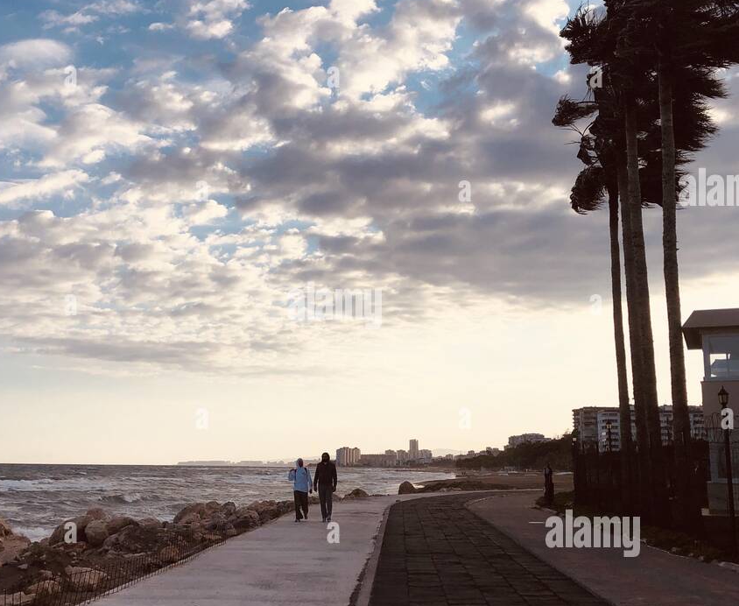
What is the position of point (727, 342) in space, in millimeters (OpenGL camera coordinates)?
(10848, -1241, -25643)

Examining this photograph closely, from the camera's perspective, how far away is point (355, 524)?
73.9 feet

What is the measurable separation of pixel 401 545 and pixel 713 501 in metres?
12.5

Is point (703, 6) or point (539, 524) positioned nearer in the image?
point (703, 6)

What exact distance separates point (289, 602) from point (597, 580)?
4739 millimetres

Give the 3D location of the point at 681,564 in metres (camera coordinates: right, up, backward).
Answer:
(5.17, -4.34, -13.76)

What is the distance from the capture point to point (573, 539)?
18.1 metres

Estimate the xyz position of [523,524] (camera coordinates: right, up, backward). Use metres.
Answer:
(4.16, -6.03, -22.36)

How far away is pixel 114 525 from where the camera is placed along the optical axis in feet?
79.4

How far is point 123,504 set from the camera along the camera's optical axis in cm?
4700

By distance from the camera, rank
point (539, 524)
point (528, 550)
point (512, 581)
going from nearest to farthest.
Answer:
point (512, 581), point (528, 550), point (539, 524)

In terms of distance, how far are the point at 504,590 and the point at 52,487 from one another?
65.8m

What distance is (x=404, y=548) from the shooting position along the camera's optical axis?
650 inches

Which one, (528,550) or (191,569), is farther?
(528,550)

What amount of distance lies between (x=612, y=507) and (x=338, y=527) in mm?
7590

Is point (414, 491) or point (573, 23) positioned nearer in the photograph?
point (573, 23)

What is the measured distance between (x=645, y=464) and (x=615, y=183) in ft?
34.6

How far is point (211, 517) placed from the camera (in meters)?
28.7

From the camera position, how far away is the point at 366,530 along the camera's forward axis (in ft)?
68.2

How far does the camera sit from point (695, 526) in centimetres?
1653

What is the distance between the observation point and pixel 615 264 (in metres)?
26.6

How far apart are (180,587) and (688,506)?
10679mm

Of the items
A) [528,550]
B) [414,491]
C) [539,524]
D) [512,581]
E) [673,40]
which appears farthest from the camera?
[414,491]
